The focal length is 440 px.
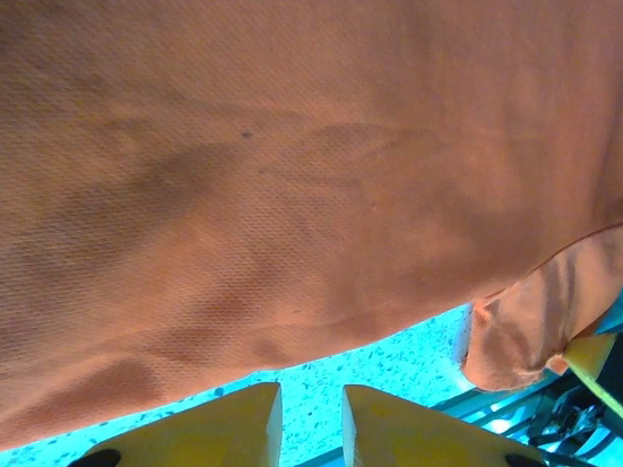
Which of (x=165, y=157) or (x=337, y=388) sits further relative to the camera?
(x=337, y=388)

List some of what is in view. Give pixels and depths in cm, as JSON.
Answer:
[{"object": "t-shirt", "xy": [283, 179], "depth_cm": 14.2}]

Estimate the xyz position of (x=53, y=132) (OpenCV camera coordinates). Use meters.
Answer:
(-0.062, -0.024, 0.105)

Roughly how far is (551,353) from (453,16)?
0.748 feet

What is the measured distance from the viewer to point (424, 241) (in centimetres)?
17.9

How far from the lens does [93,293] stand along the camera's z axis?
12.3cm

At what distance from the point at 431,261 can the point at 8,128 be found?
0.492ft

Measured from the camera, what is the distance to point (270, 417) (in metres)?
0.07

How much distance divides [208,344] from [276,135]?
0.07 meters

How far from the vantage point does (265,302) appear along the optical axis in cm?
14.8

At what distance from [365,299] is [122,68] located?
111 millimetres

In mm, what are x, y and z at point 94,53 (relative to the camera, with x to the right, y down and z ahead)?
(-51, -42, 103)

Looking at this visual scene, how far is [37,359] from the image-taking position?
122mm

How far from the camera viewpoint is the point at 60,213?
113 mm

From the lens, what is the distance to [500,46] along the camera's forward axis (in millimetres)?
167

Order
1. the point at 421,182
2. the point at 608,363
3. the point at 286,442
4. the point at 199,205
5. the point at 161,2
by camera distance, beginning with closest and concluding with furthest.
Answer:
the point at 161,2
the point at 199,205
the point at 421,182
the point at 286,442
the point at 608,363

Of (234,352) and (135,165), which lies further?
(234,352)

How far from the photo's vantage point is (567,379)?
0.33 meters
